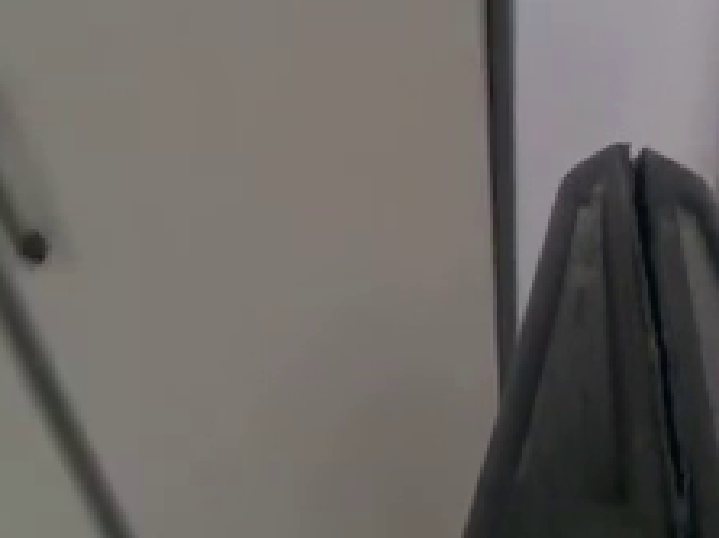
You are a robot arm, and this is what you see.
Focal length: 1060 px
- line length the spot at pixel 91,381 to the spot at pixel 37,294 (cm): 6
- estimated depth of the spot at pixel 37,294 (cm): 54
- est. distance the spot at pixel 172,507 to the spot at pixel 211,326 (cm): 16
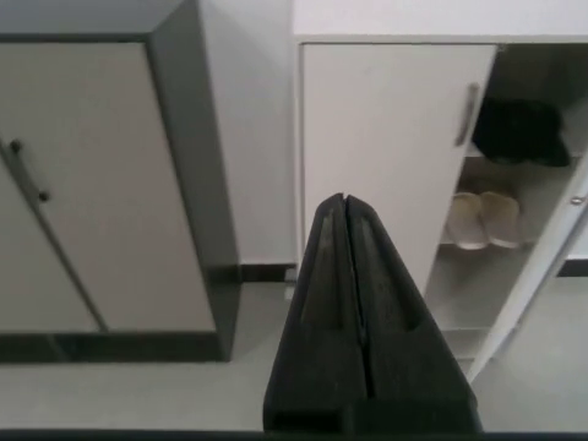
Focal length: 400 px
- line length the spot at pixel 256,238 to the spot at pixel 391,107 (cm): 61
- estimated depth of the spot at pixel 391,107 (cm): 54
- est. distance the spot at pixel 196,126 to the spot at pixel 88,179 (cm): 18
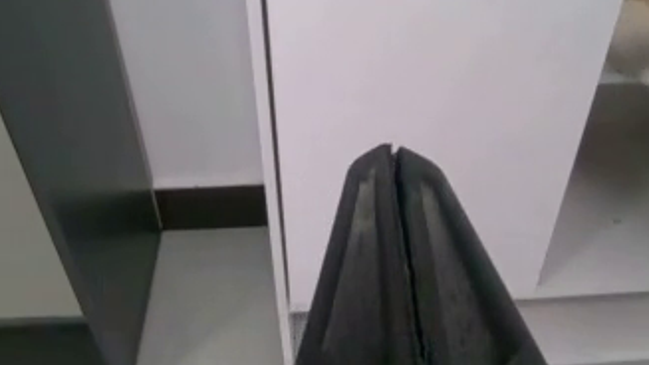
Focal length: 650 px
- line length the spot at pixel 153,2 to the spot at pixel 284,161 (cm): 30
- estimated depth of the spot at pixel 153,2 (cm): 70
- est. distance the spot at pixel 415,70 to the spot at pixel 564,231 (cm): 33
